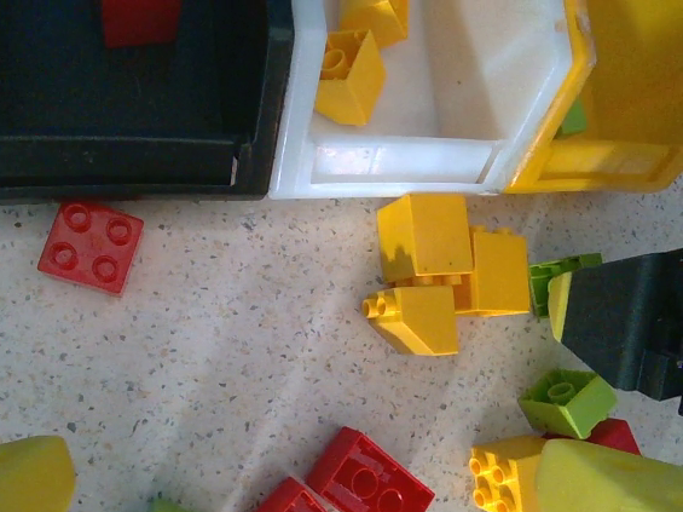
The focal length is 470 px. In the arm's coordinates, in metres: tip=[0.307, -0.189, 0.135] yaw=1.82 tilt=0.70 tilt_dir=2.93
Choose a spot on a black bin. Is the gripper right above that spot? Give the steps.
Black bin: pixel (103, 157)
Where the gripper would land: (206, 403)
Error right in the image ≈ -0.046 m
Error up in the image ≈ 0.091 m
Image right, in the arm's axes = (cos(yaw), sin(yaw)) = (cos(1.82), sin(1.82)) = (-0.247, 0.969)
Image up, in the arm's axes = (-sin(yaw), cos(yaw)) = (-0.969, -0.247)
Move = error right · image right + error up · image up = -0.046 · (-0.247, 0.969) + 0.091 · (-0.969, -0.247) = (-0.077, -0.067) m
Goal = tip + move = (0.307, -0.189) + (-0.077, -0.067) = (0.230, -0.256) m
Distance to move = √((-0.077)² + (-0.067)²) = 0.102 m
Lined up (within 0.02 m)? 0.102 ≥ 0.02, so no
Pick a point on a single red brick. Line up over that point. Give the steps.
Single red brick: pixel (91, 247)
Where the gripper would land: (206, 403)
Error right in the image ≈ -0.050 m
Error up in the image ≈ 0.063 m
Image right, in the arm's axes = (cos(yaw), sin(yaw)) = (cos(1.82), sin(1.82)) = (-0.247, 0.969)
Image up, in the arm's axes = (-sin(yaw), cos(yaw)) = (-0.969, -0.247)
Move = error right · image right + error up · image up = -0.050 · (-0.247, 0.969) + 0.063 · (-0.969, -0.247) = (-0.049, -0.064) m
Goal = tip + move = (0.307, -0.189) + (-0.049, -0.064) = (0.258, -0.253) m
Distance to move = √((-0.049)² + (-0.064)²) = 0.081 m
Lined up before the move (within 0.02 m)? 0.081 ≥ 0.02, so no
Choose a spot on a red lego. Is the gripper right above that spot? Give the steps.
Red lego: pixel (139, 18)
Where the gripper would land: (206, 403)
Error right in the image ≈ -0.037 m
Error up in the image ≈ 0.160 m
Image right, in the arm's axes = (cos(yaw), sin(yaw)) = (cos(1.82), sin(1.82)) = (-0.247, 0.969)
Image up, in the arm's axes = (-sin(yaw), cos(yaw)) = (-0.969, -0.247)
Move = error right · image right + error up · image up = -0.037 · (-0.247, 0.969) + 0.160 · (-0.969, -0.247) = (-0.146, -0.075) m
Goal = tip + move = (0.307, -0.189) + (-0.146, -0.075) = (0.161, -0.264) m
Distance to move = √((-0.146)² + (-0.075)²) = 0.164 m
Lined up (within 0.02 m)? 0.164 ≥ 0.02, so no
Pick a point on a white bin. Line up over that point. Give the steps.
White bin: pixel (405, 157)
Where the gripper would land: (206, 403)
Error right in the image ≈ 0.076 m
Error up in the image ≈ 0.107 m
Image right, in the arm's axes = (cos(yaw), sin(yaw)) = (cos(1.82), sin(1.82)) = (-0.247, 0.969)
Image up, in the arm's axes = (-sin(yaw), cos(yaw)) = (-0.969, -0.247)
Move = error right · image right + error up · image up = 0.076 · (-0.247, 0.969) + 0.107 · (-0.969, -0.247) = (-0.122, 0.047) m
Goal = tip + move = (0.307, -0.189) + (-0.122, 0.047) = (0.185, -0.142) m
Distance to move = √((-0.122)² + 0.047²) = 0.131 m
Lined up before the move (within 0.02 m)? 0.131 ≥ 0.02, so no
